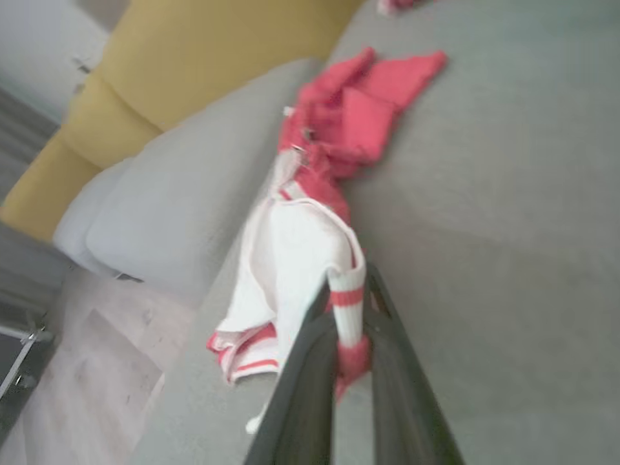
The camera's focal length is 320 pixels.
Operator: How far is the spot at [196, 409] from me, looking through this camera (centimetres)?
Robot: About 27.1 cm.
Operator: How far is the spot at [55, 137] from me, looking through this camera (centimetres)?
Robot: About 228.4 cm.
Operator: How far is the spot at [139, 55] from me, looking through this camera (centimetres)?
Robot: About 110.8 cm.
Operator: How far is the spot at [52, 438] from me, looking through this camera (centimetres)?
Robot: About 140.9 cm.
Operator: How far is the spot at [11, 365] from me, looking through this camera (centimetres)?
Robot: About 188.7 cm.
